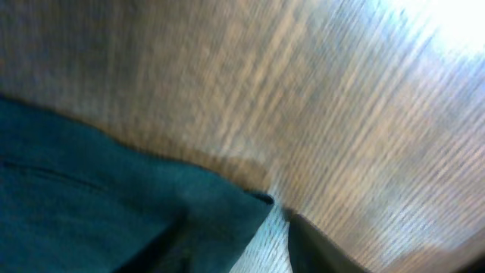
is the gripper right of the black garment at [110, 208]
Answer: yes
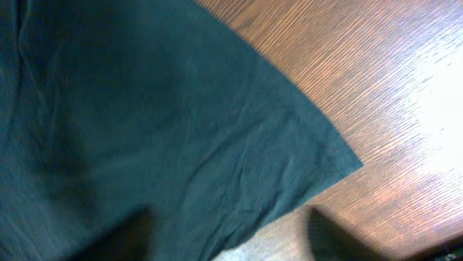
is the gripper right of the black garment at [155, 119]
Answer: yes
